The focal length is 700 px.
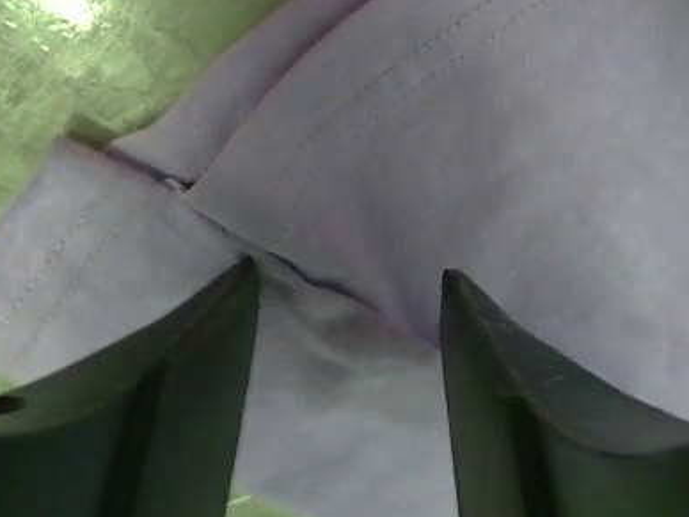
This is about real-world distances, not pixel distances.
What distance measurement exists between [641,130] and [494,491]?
3.72 inches

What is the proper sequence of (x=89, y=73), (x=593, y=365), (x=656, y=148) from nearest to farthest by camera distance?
(x=89, y=73), (x=656, y=148), (x=593, y=365)

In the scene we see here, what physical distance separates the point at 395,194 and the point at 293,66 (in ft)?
0.12

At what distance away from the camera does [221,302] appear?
0.397ft

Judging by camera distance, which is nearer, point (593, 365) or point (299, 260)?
point (299, 260)

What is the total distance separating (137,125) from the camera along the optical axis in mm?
134

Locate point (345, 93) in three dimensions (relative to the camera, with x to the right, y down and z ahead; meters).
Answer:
(0.000, -0.032, 0.135)

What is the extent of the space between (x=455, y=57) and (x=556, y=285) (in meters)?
0.06

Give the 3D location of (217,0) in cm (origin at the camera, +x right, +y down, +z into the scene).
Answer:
(-2.3, -4.6, 12.3)

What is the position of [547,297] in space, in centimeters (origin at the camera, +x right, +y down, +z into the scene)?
(5.0, 0.9, 16.9)

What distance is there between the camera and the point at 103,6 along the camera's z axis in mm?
121

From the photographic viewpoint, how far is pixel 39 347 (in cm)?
16.0

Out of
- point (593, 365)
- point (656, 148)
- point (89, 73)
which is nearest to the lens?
point (89, 73)

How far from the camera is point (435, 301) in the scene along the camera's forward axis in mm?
165

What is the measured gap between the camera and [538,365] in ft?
0.31

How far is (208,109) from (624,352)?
0.12 m

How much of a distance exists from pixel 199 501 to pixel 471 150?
0.08 m

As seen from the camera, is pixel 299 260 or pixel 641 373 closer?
pixel 299 260

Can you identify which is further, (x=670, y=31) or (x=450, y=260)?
(x=450, y=260)

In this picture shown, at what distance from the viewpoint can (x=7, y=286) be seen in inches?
5.94

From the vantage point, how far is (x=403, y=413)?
7.27 inches

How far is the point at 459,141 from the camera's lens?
0.469 ft

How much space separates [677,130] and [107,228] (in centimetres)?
12.4
